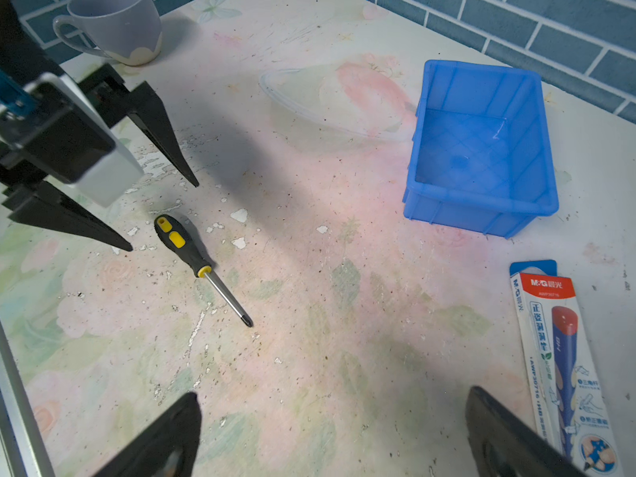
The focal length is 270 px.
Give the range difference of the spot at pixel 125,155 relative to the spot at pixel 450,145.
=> -20.4 cm
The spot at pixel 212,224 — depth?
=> 32.1 cm
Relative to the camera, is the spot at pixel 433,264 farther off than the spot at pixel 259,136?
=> No
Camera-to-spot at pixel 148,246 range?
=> 31.2 cm
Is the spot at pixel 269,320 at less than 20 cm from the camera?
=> No
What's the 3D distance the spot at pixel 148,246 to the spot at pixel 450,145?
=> 39.2 cm
